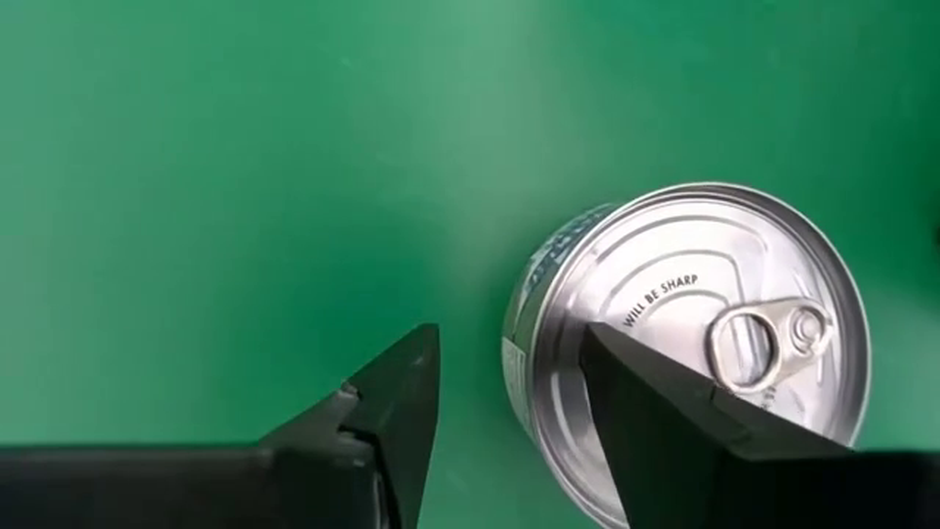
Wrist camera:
Compared with 8 mm, is the silver pull-tab lid wider?
a. Yes
b. No
Answer:
a. Yes
Which direction must the tin near (696, 265) be moved, horizontally, to be centred in the photograph?
a. left
b. right
Answer:
a. left
